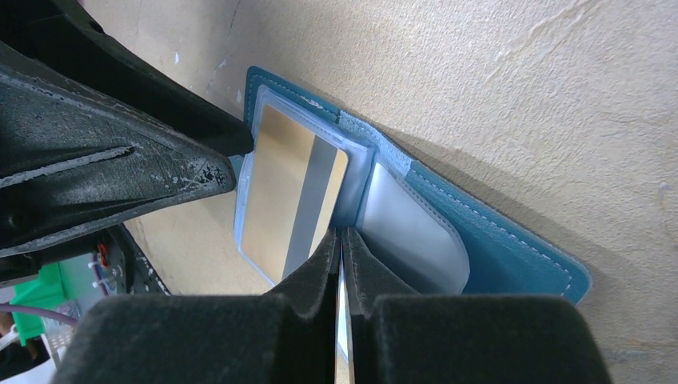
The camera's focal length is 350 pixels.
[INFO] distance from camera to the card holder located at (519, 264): 10.6 cm
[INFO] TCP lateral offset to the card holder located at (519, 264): Right: 5.5 cm
